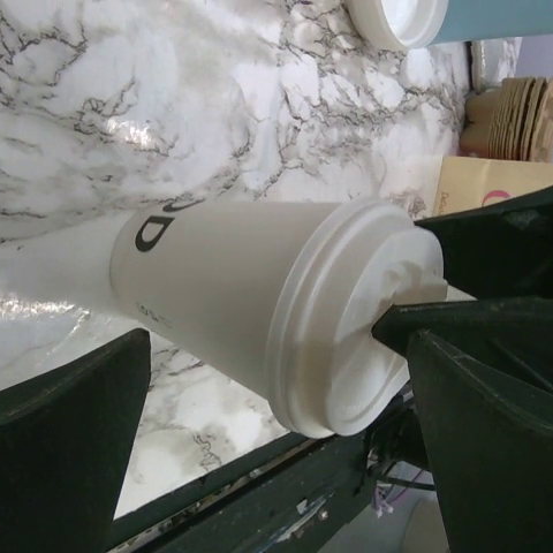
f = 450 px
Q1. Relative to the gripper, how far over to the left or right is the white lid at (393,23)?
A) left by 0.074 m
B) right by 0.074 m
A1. B

